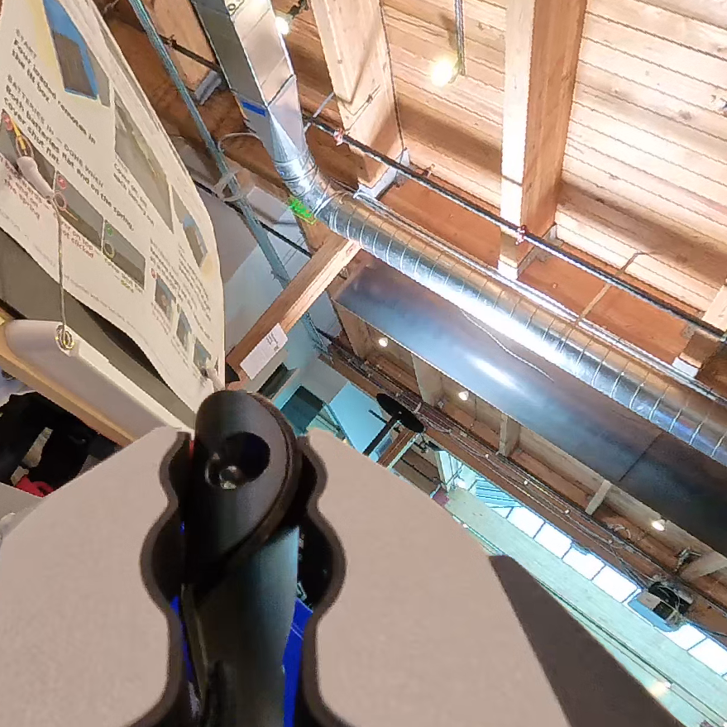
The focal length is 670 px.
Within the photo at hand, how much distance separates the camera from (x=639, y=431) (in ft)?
15.19

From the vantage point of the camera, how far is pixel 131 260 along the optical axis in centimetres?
41.2

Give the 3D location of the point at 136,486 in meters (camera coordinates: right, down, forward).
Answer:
(-0.037, 0.019, 0.099)

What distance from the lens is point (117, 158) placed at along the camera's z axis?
0.43 meters

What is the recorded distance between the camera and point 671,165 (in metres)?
3.90

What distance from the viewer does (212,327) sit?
561mm

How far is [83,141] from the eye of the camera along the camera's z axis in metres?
0.39

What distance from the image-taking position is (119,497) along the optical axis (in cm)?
9.6

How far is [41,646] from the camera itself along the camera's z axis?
2.67 inches

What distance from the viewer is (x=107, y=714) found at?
6.1cm

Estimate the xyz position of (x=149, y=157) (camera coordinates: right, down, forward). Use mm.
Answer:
(-159, -143, 489)
